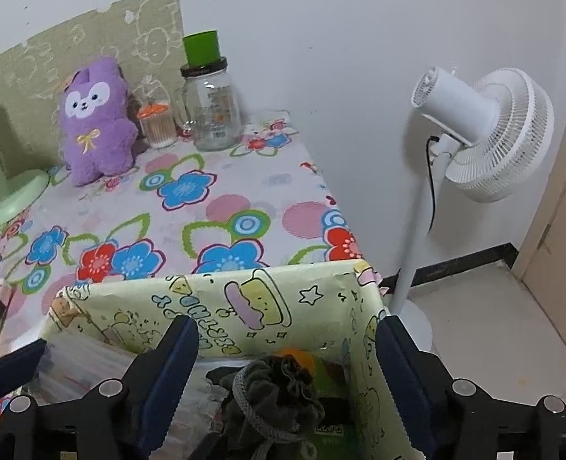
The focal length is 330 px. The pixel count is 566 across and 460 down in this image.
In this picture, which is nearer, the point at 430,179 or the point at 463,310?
the point at 430,179

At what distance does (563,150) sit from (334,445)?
1105 millimetres

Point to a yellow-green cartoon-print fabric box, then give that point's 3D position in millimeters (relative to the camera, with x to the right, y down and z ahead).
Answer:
[235, 299], at (-26, 38, 180)

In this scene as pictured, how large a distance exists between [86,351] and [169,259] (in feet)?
0.67

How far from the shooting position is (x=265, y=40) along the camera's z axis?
0.54m

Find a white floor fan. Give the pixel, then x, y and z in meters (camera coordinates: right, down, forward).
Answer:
(488, 132), at (0.375, -0.180, 0.504)

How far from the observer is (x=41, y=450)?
0.05 m

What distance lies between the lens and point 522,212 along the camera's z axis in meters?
0.96

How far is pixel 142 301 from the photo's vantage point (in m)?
0.18

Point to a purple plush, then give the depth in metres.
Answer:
(95, 121), 0.454 metres

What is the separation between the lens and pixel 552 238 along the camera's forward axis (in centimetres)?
86.8

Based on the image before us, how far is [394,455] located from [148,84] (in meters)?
0.64

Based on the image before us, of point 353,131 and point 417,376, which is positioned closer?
point 417,376

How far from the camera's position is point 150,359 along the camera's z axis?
0.09 metres

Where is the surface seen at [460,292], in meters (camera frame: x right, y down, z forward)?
(0.669, 0.232, 1.107)

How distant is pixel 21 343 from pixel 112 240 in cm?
17.1

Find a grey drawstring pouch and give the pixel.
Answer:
(278,401)

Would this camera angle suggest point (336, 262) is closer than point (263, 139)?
Yes

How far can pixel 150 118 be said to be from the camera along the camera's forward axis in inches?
19.52

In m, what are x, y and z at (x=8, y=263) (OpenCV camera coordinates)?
(-0.400, 0.046, 0.357)

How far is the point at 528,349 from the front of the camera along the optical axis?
2.842 feet
